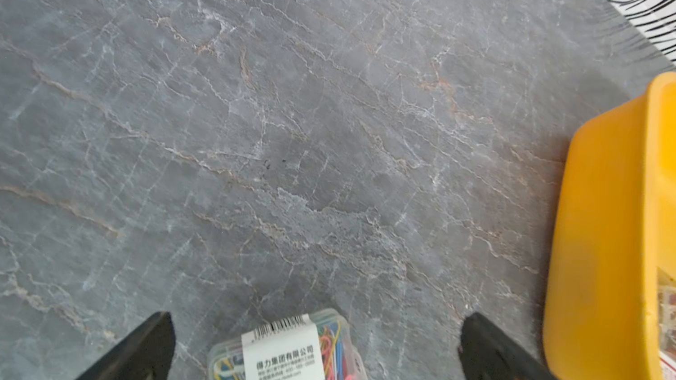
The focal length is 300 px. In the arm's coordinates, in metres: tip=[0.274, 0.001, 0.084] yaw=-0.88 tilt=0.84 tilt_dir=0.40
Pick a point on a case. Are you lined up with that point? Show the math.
Case: at (286, 364)
Going straight down, the gripper lands at: (273, 294)
Gap right in the picture ~ 0.003 m
Gap up in the picture ~ -0.027 m
Picture right, in the arm's axes = (cos(yaw), sin(yaw)) = (cos(-0.88), sin(-0.88)) = (0.637, -0.771)
Picture up, in the arm's axes = (-sin(yaw), cos(yaw)) = (0.771, 0.637)
Move = gap right * picture right + gap up * picture up = 0.003 * (0.637, -0.771) + (-0.027) * (0.771, 0.637) = (-0.019, -0.020) m
New position = tip + move = (0.274, 0.001) + (-0.019, -0.020) = (0.255, -0.019) m
Distance to move = sqrt((-0.019)**2 + (-0.020)**2) = 0.028 m
Lined up (within 0.02 m)? 0.028 >= 0.02, so no
